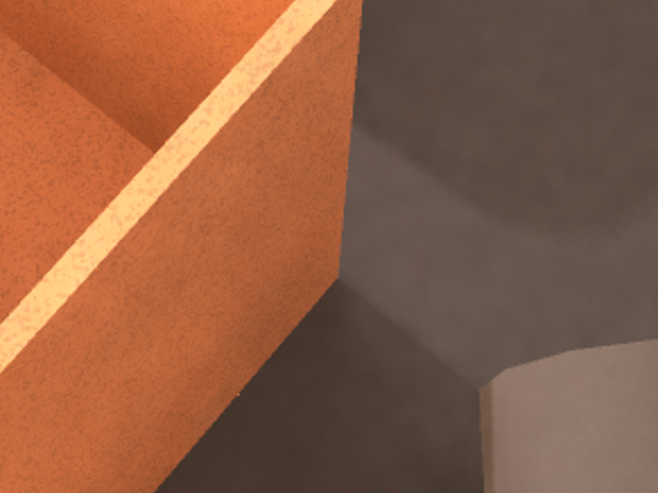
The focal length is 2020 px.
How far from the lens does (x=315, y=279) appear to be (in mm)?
576

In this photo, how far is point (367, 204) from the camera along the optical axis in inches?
24.09

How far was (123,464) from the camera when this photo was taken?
52.1 cm

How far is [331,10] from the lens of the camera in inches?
15.52
